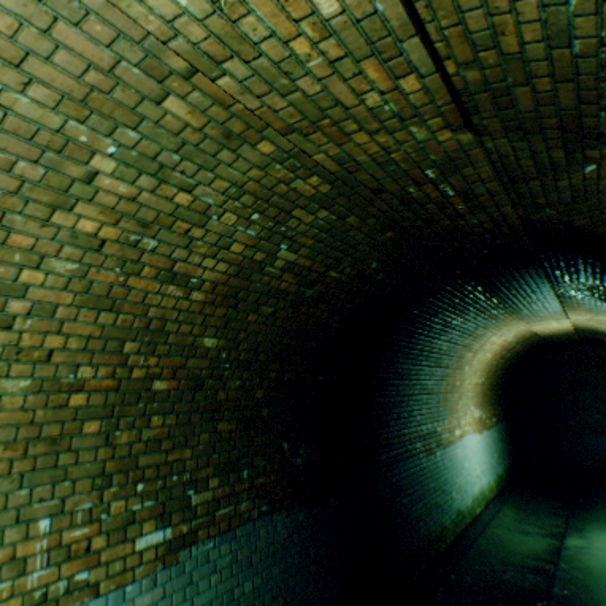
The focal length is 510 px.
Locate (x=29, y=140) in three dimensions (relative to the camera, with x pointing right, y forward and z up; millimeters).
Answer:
(-1220, 2053, 724)

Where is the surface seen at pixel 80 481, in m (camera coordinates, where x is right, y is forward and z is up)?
(-1.46, 3.22, -1.15)

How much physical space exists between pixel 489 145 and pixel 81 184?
8.28 ft

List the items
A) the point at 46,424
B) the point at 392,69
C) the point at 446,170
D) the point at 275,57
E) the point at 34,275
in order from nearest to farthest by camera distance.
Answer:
the point at 275,57 < the point at 392,69 < the point at 34,275 < the point at 46,424 < the point at 446,170

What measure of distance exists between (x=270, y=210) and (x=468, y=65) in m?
1.55

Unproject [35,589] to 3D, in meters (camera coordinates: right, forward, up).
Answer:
(-1.57, 2.89, -1.66)

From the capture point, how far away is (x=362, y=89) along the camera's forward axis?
237cm

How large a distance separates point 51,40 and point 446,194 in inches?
113

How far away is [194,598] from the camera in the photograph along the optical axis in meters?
4.08

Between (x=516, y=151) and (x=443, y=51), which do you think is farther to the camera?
(x=516, y=151)

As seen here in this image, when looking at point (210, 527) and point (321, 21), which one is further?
point (210, 527)

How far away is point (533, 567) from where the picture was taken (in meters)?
10.7

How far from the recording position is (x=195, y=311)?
12.5 feet

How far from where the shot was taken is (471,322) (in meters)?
10.4

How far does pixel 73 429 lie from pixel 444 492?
30.0 ft

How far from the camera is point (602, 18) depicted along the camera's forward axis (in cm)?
204

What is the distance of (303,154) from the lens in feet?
10.2

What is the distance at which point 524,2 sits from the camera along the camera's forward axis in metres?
2.01

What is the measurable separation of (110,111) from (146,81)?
223mm

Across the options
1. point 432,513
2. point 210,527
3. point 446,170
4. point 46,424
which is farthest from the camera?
point 432,513

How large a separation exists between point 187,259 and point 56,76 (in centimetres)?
164

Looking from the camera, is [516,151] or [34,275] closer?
[34,275]

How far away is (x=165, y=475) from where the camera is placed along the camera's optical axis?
155 inches
